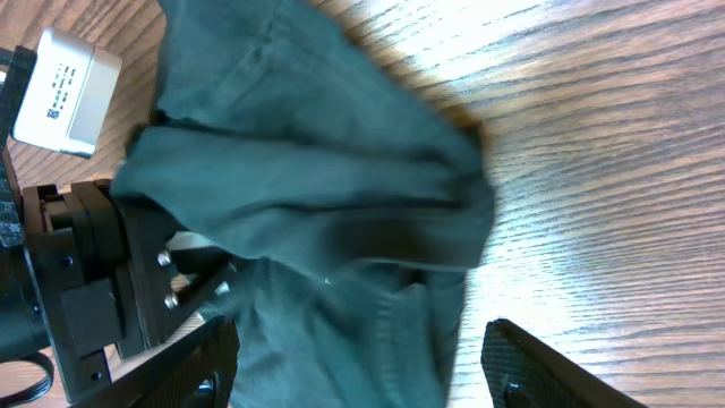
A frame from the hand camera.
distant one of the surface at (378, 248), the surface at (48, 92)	the surface at (378, 248)
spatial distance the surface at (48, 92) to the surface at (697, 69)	24 cm
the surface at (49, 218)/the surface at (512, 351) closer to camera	the surface at (512, 351)
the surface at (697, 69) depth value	13 cm
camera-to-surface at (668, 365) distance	18 cm
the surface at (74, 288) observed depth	14 cm
